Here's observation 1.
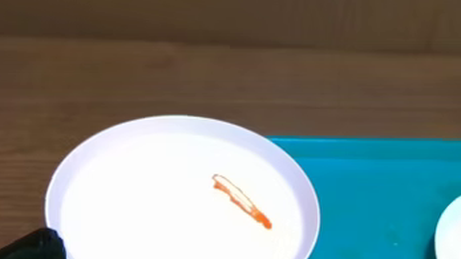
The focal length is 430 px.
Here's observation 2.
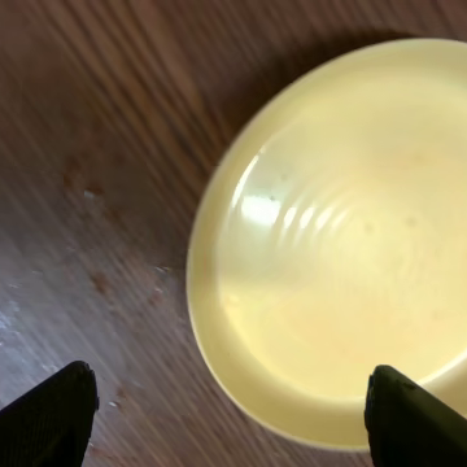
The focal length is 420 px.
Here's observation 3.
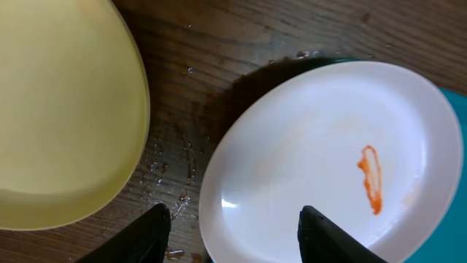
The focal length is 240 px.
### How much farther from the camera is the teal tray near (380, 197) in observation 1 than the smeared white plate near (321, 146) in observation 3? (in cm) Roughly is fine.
19

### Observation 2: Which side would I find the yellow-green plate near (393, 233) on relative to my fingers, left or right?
right

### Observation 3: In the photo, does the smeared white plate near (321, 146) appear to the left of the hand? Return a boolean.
false

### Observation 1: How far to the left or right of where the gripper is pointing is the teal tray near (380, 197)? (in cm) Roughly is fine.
right by 9

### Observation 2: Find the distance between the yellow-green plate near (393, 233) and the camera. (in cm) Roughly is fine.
20

